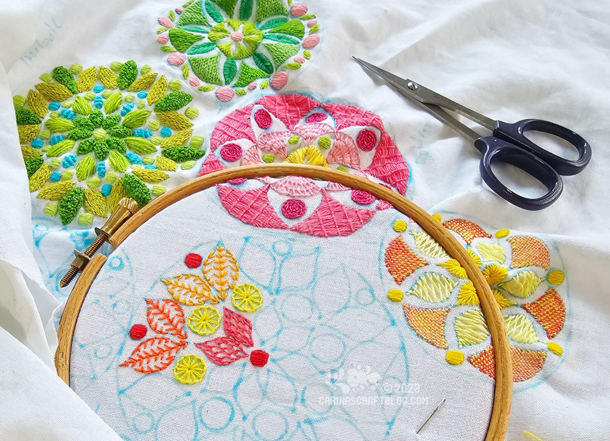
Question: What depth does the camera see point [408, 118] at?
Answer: 35.1 centimetres

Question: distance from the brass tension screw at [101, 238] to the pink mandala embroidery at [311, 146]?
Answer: 9.1 centimetres

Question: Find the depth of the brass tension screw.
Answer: 30.4 centimetres

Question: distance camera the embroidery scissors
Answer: 33.8 centimetres

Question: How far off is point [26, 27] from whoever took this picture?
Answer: 33.2 centimetres

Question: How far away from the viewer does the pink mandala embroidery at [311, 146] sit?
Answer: 33.7 centimetres

